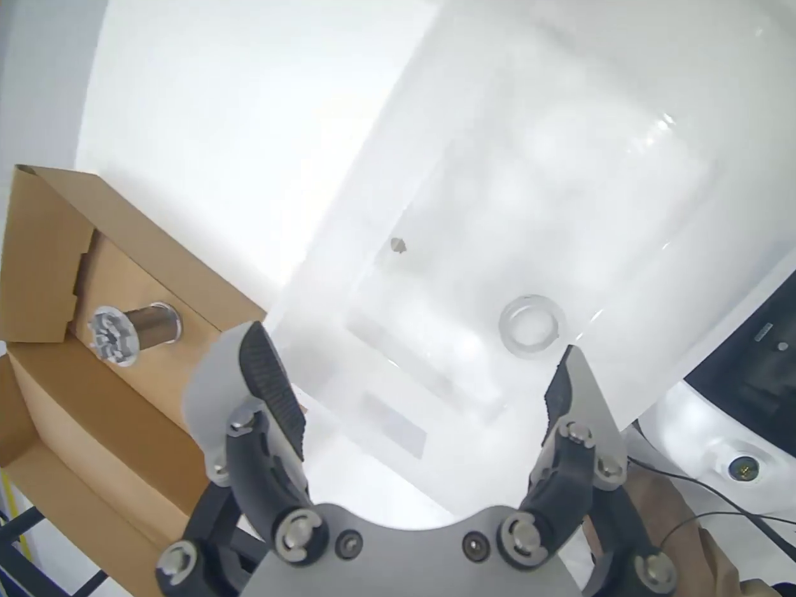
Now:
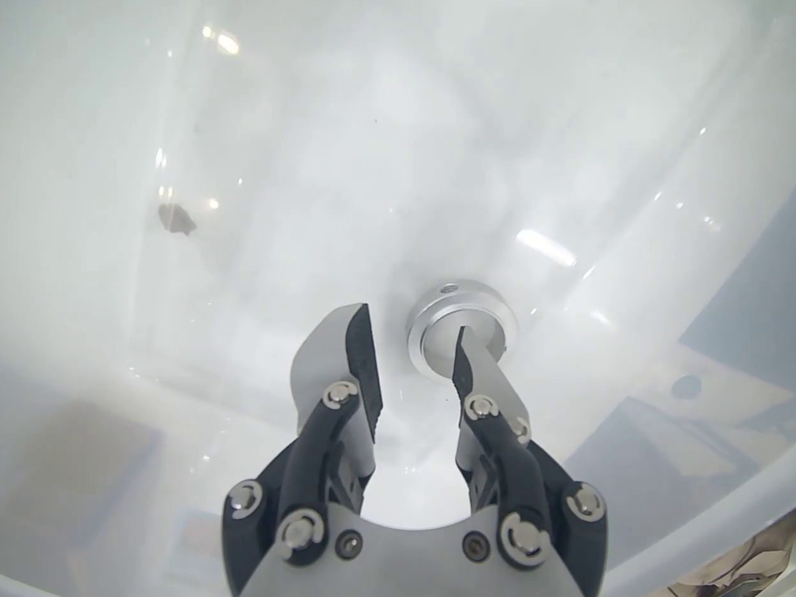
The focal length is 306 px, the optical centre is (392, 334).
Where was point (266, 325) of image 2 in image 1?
[424, 307]
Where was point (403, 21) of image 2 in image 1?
[526, 173]
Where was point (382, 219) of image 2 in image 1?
[501, 257]
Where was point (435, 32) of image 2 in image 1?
[540, 177]
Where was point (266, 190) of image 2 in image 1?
[447, 237]
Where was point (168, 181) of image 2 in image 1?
[402, 228]
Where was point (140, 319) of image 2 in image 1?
[359, 294]
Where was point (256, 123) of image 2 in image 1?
[451, 208]
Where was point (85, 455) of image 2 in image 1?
[329, 348]
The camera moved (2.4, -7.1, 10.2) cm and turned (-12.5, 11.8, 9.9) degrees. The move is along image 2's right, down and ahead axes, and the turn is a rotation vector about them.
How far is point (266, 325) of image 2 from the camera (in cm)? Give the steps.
Same point in image 1: (424, 307)
Lens distortion: small
With the camera's turn undone = (424, 307) rotated by (12.5, -11.8, -9.9) degrees = (349, 237)
Disparity in y = 237 - 325 = -88 px
Pixels from centre = 237 - 334 = -97 px
Depth = (focal length * move down - pixels from centre * move ahead) / disparity = (306 * (-7.1) - (-97) * 10.2) / (-88) = (-2172.6 - (-989.4)) / (-88) = -1183.2 / (-88) = 13.4 cm
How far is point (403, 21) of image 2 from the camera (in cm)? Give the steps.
Same point in image 1: (526, 173)
Lens distortion: too large to triangulate
Estimated depth ~ 8.5 cm
